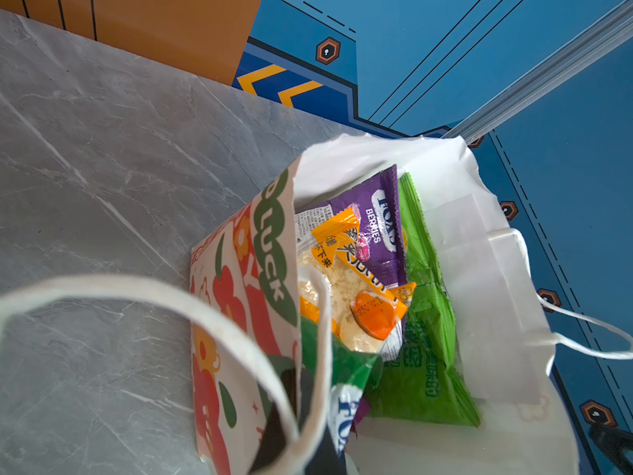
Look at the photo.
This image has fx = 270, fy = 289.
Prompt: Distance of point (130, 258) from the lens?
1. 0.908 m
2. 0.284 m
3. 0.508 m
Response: 2. 0.284 m

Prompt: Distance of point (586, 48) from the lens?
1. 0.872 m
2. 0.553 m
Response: 2. 0.553 m

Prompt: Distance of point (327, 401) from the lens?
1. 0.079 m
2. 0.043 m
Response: 1. 0.079 m

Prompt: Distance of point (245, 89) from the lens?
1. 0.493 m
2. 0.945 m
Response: 1. 0.493 m

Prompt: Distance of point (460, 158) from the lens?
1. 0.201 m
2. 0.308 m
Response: 1. 0.201 m

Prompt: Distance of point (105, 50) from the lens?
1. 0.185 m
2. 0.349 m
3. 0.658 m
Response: 2. 0.349 m

